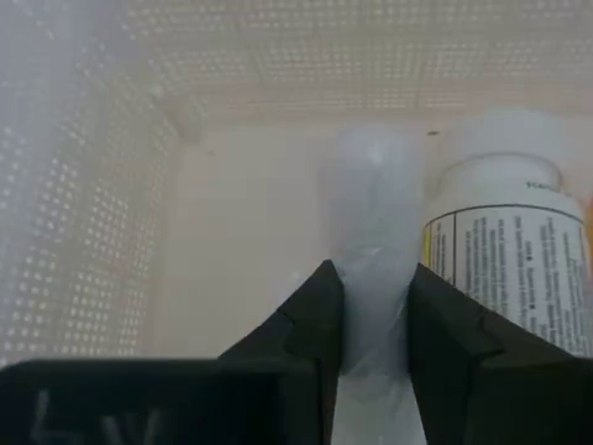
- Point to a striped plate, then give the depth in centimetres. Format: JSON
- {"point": null, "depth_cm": null}
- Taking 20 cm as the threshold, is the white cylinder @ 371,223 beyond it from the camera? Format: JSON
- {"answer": false}
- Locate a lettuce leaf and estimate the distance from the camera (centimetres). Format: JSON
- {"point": null, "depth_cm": null}
